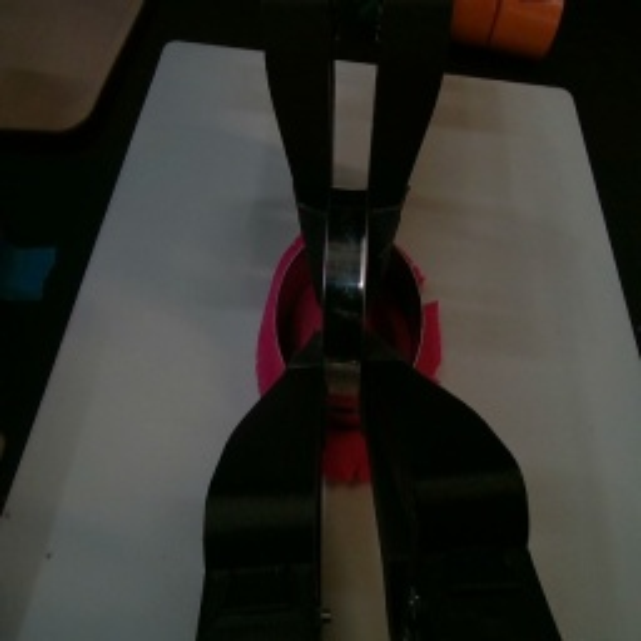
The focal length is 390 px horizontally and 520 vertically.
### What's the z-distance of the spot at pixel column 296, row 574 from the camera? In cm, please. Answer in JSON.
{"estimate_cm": 7.1}

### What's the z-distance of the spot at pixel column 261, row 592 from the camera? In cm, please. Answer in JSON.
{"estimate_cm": 6.9}

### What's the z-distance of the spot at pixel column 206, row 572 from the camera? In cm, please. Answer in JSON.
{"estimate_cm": 7.1}

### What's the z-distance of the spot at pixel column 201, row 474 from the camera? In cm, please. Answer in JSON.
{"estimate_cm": 14.1}

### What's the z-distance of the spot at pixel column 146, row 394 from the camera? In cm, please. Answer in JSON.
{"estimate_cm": 15.0}

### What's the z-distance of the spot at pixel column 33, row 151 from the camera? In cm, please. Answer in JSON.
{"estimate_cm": 18.0}

